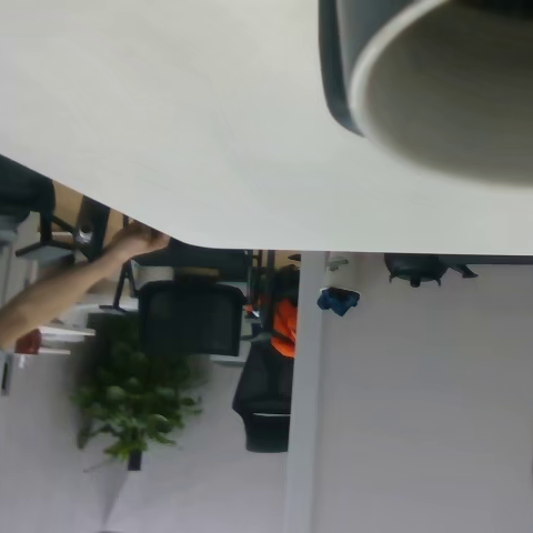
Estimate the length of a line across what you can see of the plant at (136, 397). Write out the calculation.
Physical span ≈ 59.7 cm
Edges: (89, 372), (184, 422)
Apparent span = √((184 - 89)² + (422 - 372)²) = 107 px
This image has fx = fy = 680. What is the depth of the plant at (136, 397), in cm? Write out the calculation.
Depth = focal length × physical span / apparent span = 680 × 59.7 / 107 = 379.4 cm
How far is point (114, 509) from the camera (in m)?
3.832
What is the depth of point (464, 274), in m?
1.436
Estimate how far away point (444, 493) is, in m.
1.389
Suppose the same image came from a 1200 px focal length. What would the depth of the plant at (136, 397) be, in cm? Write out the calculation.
Depth = focal length × physical span / apparent span = 1200 × 59.7 / 107 = 669.5 cm
